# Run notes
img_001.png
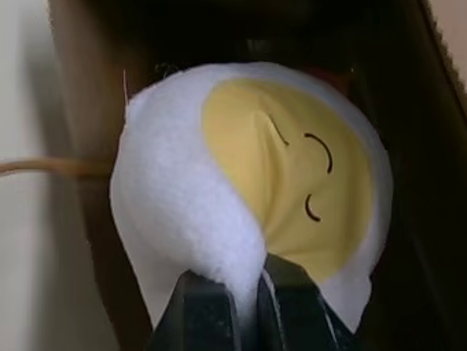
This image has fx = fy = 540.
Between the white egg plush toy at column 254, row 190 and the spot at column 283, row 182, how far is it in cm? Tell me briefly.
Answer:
approx 1.2 centimeters
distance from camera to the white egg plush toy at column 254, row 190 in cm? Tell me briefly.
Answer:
10.7 centimeters, roughly.
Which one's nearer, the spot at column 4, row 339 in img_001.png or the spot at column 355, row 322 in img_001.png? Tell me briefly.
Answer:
The spot at column 355, row 322 in img_001.png is nearer.
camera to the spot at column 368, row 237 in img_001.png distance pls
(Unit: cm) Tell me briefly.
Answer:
About 12.9 centimeters from the camera.
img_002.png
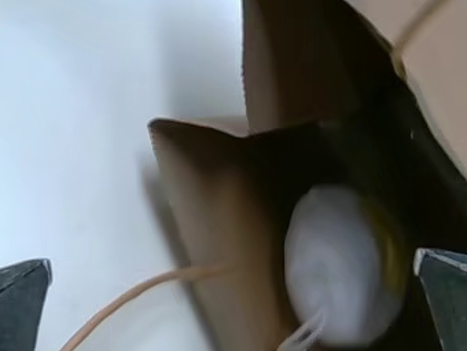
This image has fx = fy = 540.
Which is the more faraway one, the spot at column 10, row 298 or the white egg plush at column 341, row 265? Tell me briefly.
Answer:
The white egg plush at column 341, row 265.
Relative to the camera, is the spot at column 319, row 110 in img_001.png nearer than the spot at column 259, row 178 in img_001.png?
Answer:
No
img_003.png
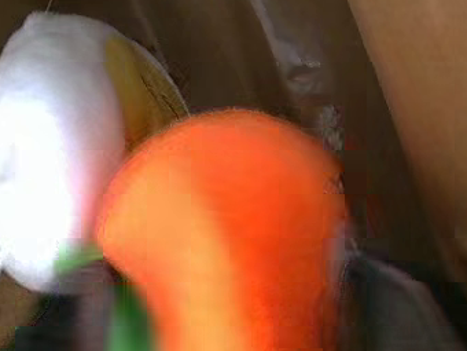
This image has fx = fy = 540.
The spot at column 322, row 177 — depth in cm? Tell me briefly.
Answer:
Maybe 10.2 centimeters.
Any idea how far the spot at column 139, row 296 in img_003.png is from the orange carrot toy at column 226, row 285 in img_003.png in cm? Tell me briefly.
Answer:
About 1.8 centimeters.
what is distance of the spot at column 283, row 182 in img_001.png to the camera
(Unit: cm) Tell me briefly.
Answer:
Close to 11.7 centimeters.
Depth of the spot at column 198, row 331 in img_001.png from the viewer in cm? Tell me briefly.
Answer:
I'd say 6.8 centimeters.
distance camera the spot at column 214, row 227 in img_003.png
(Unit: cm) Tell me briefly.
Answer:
It's 8.9 centimeters away.
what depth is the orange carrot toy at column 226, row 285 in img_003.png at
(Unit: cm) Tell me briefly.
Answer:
It's 8.8 centimeters away.
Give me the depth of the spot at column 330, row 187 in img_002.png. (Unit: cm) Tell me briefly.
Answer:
About 23.3 centimeters.
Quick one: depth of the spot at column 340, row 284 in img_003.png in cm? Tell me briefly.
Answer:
Estimated at 10.1 centimeters.
